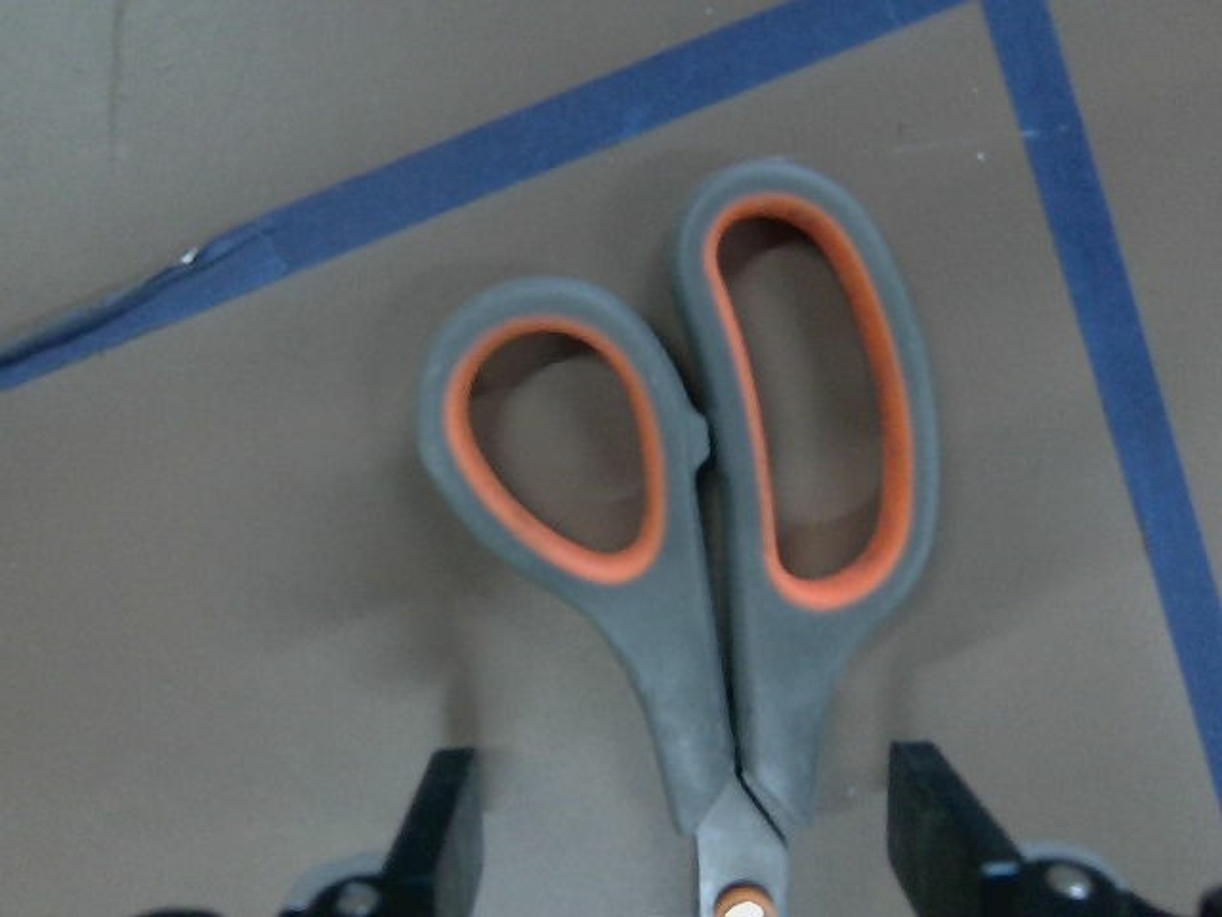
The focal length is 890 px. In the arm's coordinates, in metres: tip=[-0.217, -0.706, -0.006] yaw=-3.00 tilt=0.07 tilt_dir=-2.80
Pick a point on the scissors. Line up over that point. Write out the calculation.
Scissors: pixel (736, 772)
Spot straight below the gripper: (681, 781)
Gap right in the picture ~ 0.007 m
Gap up in the picture ~ 0.009 m
Picture right, in the arm's axes = (cos(yaw), sin(yaw)) = (cos(-3.00), sin(-3.00)) = (-0.990, -0.141)
Picture up, in the arm's axes = (-sin(yaw), cos(yaw)) = (0.141, -0.990)
Move = gap right * picture right + gap up * picture up = 0.007 * (-0.990, -0.141) + 0.009 * (0.141, -0.990) = (-0.006, -0.010) m
Goal = tip + move = (-0.217, -0.706) + (-0.006, -0.010) = (-0.223, -0.716) m
Length of the move = sqrt((-0.006)**2 + (-0.010)**2) = 0.012 m
Lined up already (within 0.02 m)? 0.012 < 0.02, so yes
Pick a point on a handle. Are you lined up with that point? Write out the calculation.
Handle: pixel (799, 625)
Spot straight below the gripper: (681, 781)
Gap right in the picture ~ 0.017 m
Gap up in the picture ~ 0.034 m
Picture right, in the arm's axes = (cos(yaw), sin(yaw)) = (cos(-3.00), sin(-3.00)) = (-0.990, -0.141)
Picture up, in the arm's axes = (-sin(yaw), cos(yaw)) = (0.141, -0.990)
Move = gap right * picture right + gap up * picture up = 0.017 * (-0.990, -0.141) + 0.034 * (0.141, -0.990) = (-0.012, -0.036) m
Goal = tip + move = (-0.217, -0.706) + (-0.012, -0.036) = (-0.229, -0.742) m
Length of the move = sqrt((-0.012)**2 + (-0.036)**2) = 0.038 m
Lined up (within 0.02 m)? 0.038 >= 0.02, so no
